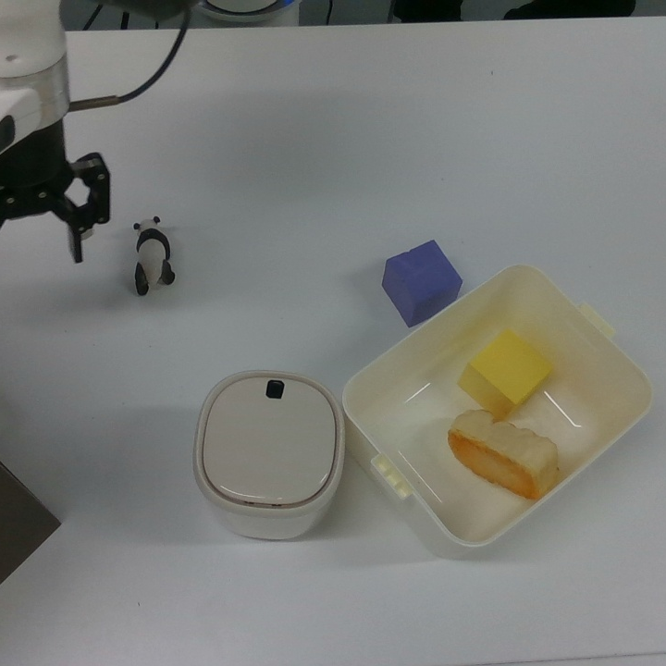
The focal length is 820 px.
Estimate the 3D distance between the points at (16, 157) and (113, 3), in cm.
13.5
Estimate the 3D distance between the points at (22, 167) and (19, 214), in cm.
7.3
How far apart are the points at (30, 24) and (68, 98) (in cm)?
8.1
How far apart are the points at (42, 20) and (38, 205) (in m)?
0.182
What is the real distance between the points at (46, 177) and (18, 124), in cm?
7.1
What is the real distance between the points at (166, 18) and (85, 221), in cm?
19.7
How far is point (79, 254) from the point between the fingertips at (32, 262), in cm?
4.2
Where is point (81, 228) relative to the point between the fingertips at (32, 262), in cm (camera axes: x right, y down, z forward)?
5.0, -2.8, -2.1
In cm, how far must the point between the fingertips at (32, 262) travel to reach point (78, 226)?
6.2
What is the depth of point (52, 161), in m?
0.635
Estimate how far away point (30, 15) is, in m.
0.532
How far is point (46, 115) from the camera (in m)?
0.593
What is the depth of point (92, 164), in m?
0.693
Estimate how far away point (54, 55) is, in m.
0.570
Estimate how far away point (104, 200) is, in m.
0.714
